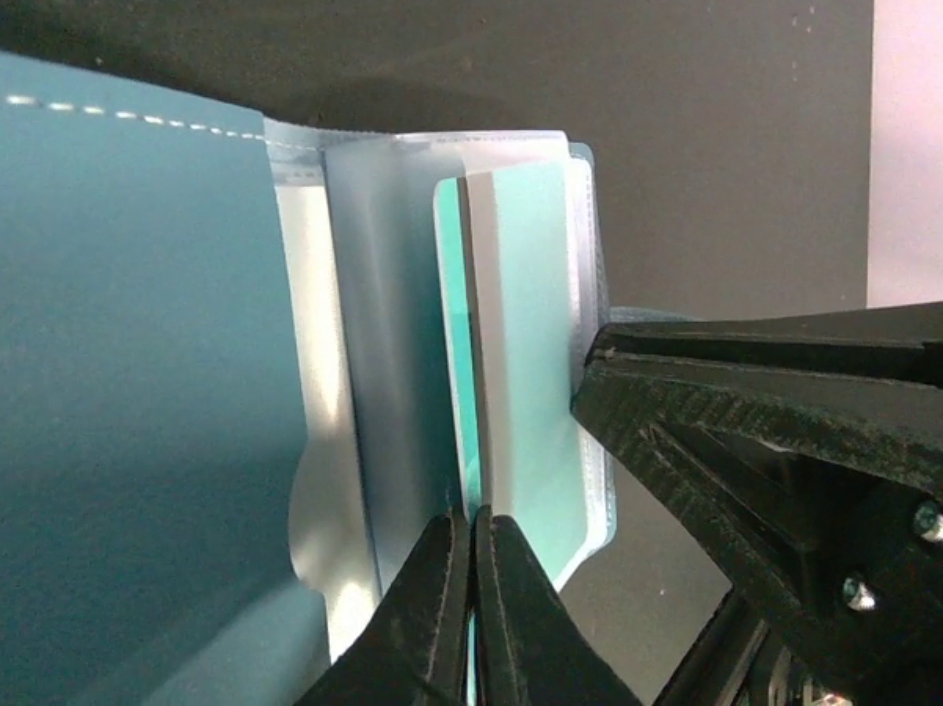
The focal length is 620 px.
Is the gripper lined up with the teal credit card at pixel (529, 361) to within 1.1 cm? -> No.
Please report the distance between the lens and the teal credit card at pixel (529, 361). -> 11.1 cm.
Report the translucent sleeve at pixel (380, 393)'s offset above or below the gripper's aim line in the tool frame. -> 2.3 cm up.
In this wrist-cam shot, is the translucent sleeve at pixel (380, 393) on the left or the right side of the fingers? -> Left.
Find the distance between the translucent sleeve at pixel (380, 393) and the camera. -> 9.3 cm.
